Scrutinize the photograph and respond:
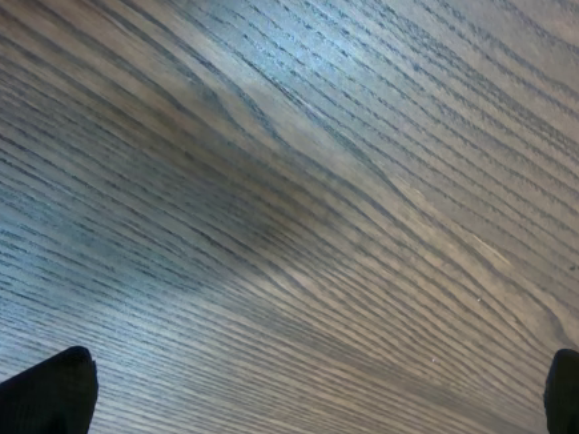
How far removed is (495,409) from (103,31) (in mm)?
265

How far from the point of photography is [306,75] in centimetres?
14.3

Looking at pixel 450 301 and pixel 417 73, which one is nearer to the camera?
pixel 417 73

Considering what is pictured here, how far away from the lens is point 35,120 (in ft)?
0.428

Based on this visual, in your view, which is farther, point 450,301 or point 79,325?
point 450,301

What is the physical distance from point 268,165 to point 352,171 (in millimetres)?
32

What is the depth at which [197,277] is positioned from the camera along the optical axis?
0.163 m

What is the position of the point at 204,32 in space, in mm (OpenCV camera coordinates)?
(-25, -55, 131)

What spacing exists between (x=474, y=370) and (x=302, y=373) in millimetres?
98

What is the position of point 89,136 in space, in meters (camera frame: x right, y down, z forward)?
(-0.061, -0.025, 0.136)

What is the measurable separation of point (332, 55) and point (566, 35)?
0.309 feet

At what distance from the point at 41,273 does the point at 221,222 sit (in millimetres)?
62

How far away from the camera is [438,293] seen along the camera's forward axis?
0.195m

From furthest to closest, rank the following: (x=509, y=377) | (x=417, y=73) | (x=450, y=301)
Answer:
(x=509, y=377) → (x=450, y=301) → (x=417, y=73)

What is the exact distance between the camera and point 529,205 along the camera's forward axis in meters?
0.187

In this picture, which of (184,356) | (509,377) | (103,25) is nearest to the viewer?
(103,25)

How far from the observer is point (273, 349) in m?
0.185

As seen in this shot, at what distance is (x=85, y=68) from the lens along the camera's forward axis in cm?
12.8

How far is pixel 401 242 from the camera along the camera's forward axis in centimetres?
17.9

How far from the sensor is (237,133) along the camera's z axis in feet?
0.477

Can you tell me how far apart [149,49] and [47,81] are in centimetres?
3.0

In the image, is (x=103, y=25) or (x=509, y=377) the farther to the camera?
(x=509, y=377)

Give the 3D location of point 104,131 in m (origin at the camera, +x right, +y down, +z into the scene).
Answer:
(-0.057, -0.026, 0.136)
